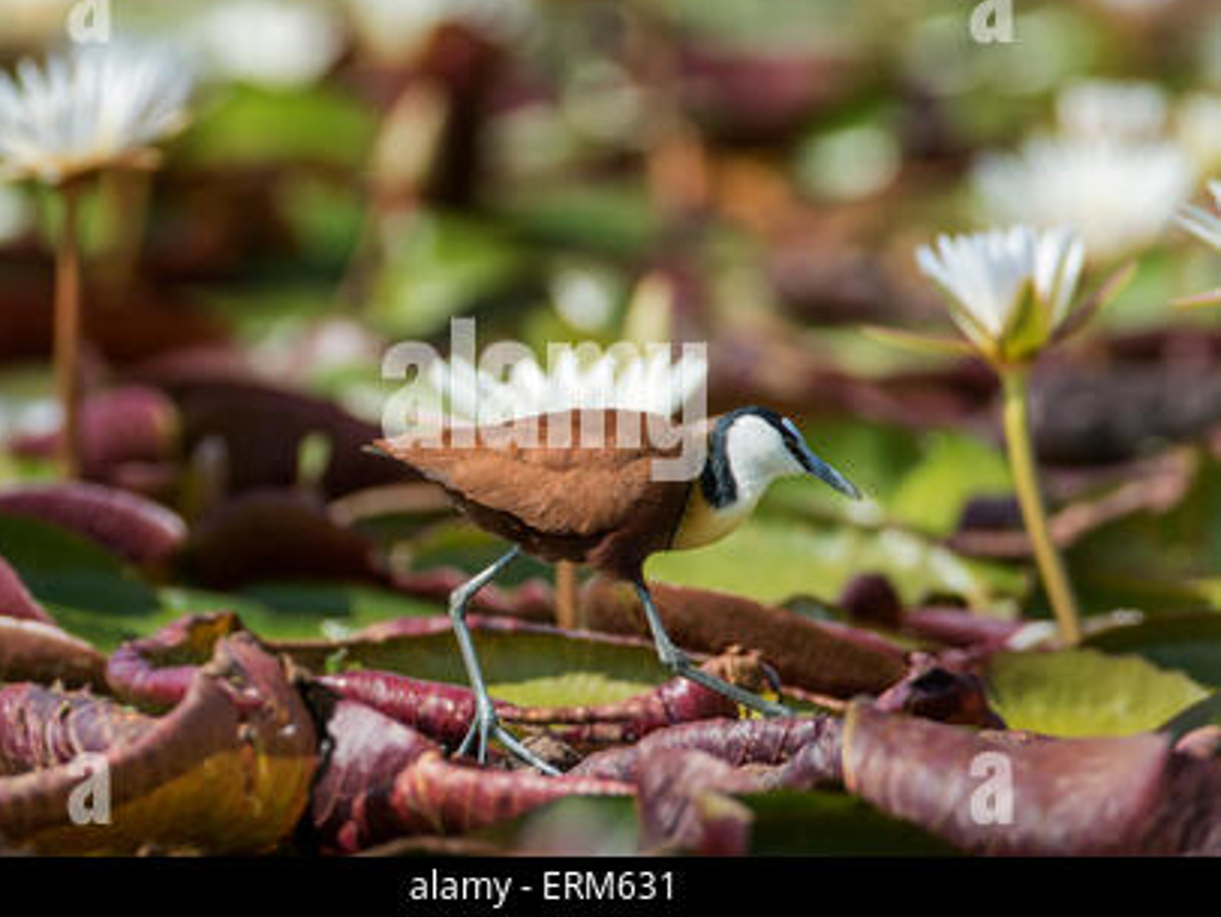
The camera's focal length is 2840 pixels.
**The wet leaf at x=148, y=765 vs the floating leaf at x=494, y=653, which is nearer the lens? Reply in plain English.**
The wet leaf.

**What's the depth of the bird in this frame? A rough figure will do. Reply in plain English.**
Looks like 1.3 metres.

